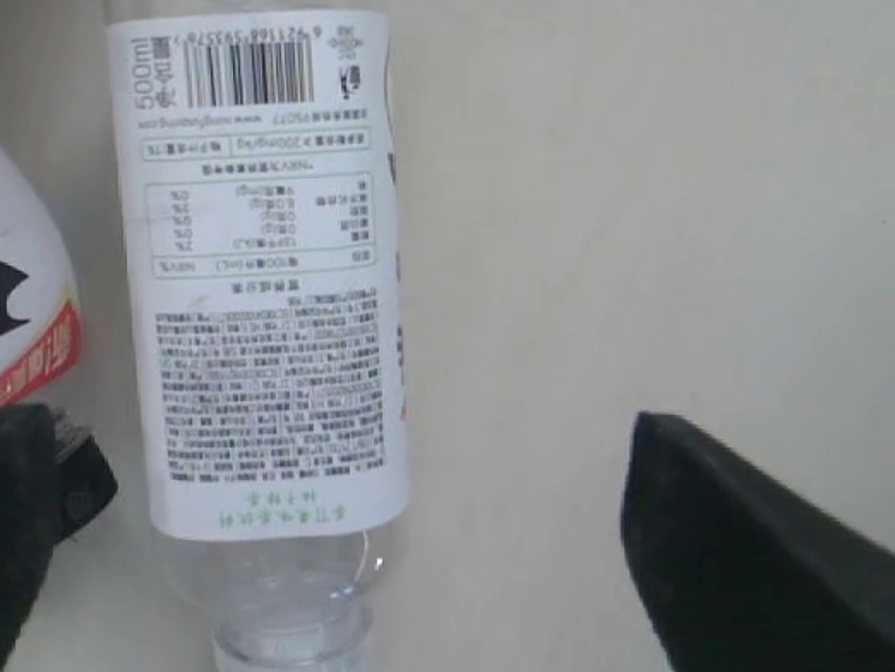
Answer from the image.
Relative to the gripper, the bottle is on the left.
Along where the gripper points, the separation between its tips and the bottle is 5.9 cm.
The up/down move of the end effector in its own frame that lines it up with the bottle is 0.8 cm up.
